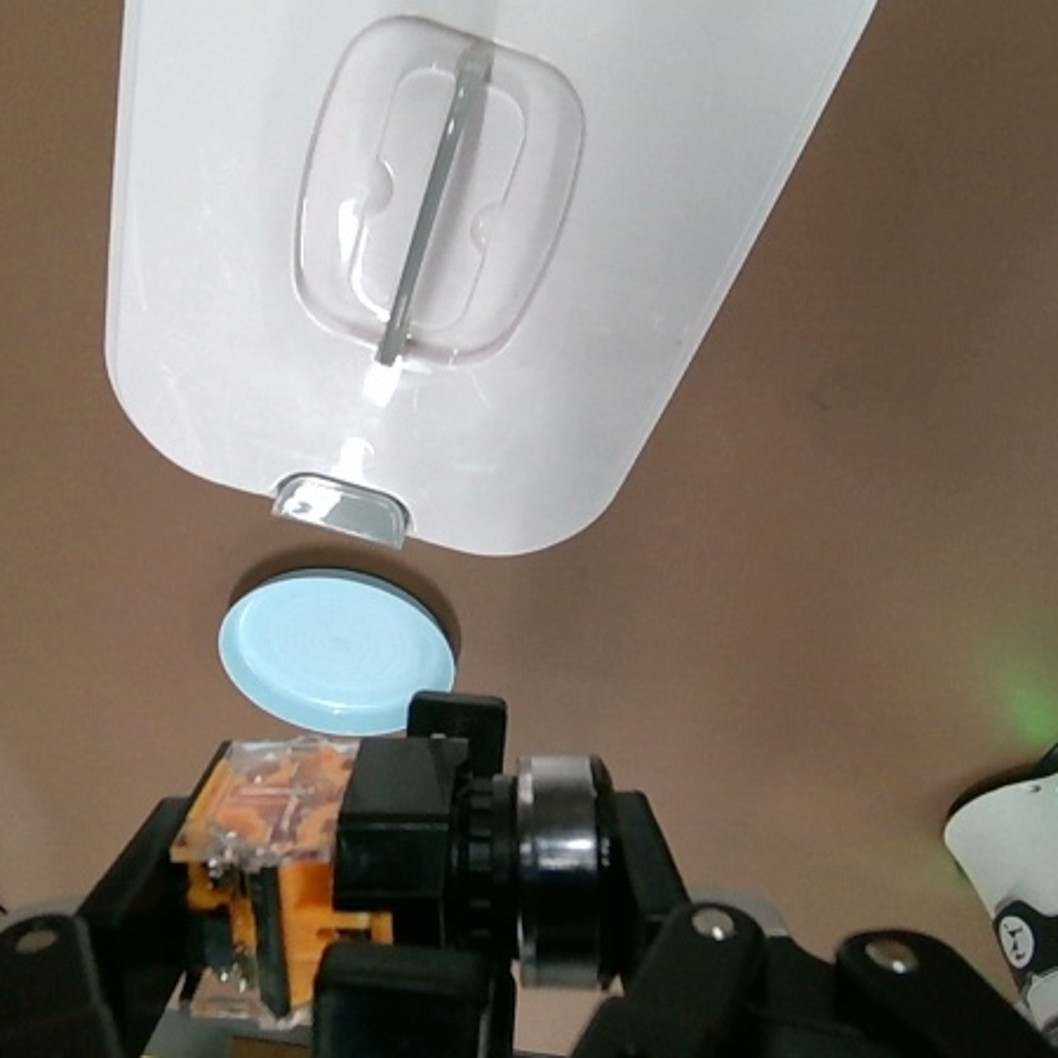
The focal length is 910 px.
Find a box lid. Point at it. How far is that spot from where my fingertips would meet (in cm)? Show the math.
Where the fingertips would meet: pixel (400, 828), depth ~ 16.4 cm
Box lid: pixel (647, 215), depth ~ 33.5 cm
Ahead = object depth - fingertip depth = 33.5 - 16.4 = 17.1 cm
Right of the fingertips ~ 8.0 cm
Down from the fingertips ~ -16.4 cm
Distance = sqrt(ahead**2 + right**2 + down**2) = sqrt(17.1**2 + 8.0**2 + (-16.4)**2) = 25.0 cm
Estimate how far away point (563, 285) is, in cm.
35.5
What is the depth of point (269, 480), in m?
0.421
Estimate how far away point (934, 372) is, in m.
0.531
